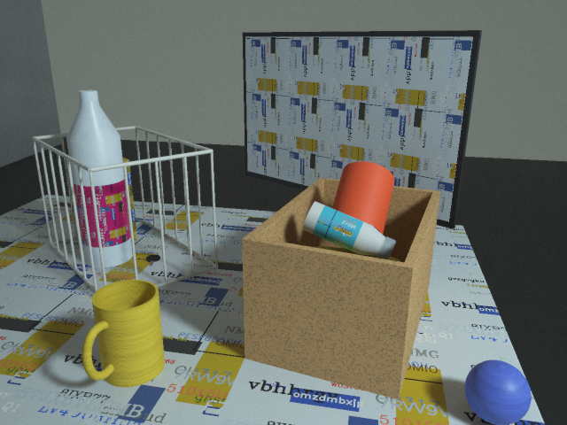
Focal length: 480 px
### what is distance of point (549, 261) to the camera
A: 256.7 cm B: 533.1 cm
A

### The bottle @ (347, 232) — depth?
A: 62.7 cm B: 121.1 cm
A

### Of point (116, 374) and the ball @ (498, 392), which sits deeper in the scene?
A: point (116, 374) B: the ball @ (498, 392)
A

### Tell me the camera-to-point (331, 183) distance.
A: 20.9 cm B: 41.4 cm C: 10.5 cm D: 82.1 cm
D

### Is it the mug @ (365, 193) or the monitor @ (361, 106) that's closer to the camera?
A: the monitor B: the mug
B

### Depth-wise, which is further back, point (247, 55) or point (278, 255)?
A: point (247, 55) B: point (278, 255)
A

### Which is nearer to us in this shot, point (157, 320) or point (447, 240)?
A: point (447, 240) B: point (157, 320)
B

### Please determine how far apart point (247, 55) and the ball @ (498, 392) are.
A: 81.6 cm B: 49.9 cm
A

